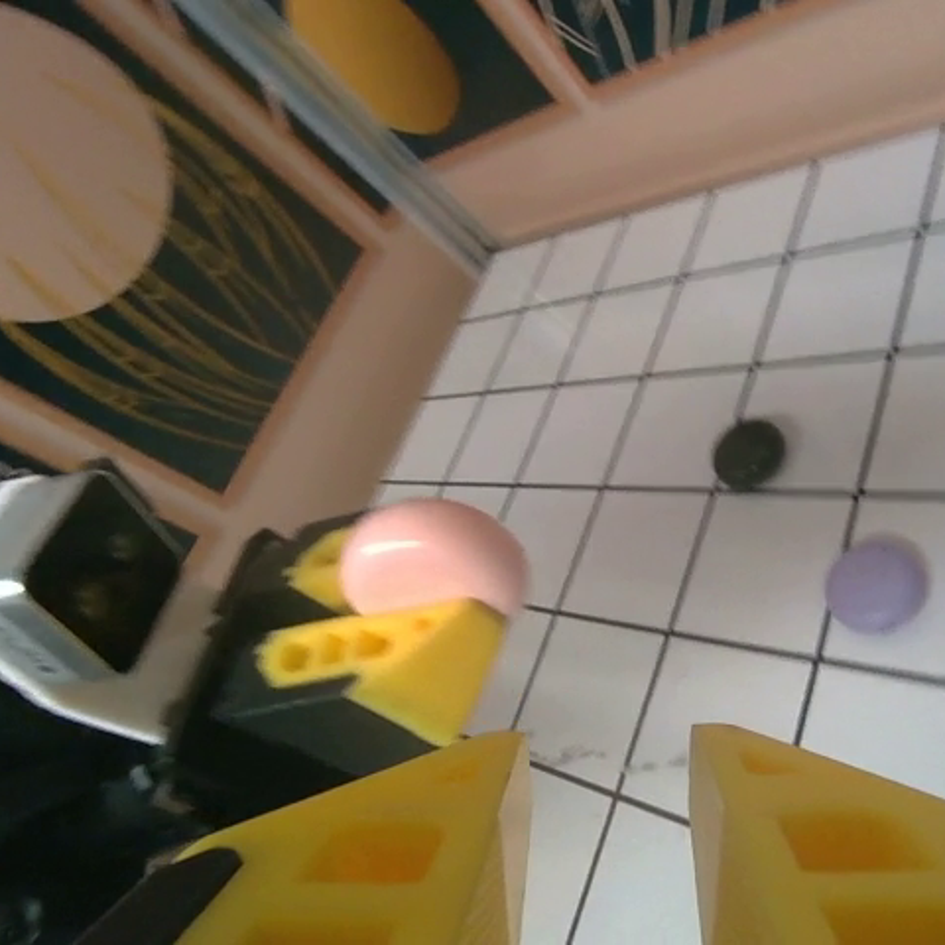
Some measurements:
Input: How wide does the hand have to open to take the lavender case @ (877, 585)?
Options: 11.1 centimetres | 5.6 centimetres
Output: 5.6 centimetres
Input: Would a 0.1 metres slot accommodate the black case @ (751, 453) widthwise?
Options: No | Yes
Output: Yes
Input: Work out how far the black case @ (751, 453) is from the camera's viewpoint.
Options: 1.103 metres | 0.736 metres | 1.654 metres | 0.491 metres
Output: 0.491 metres
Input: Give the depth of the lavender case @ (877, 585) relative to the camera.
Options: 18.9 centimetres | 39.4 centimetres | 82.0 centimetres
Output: 39.4 centimetres
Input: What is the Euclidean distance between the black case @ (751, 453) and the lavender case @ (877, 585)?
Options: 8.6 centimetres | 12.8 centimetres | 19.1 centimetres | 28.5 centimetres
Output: 12.8 centimetres
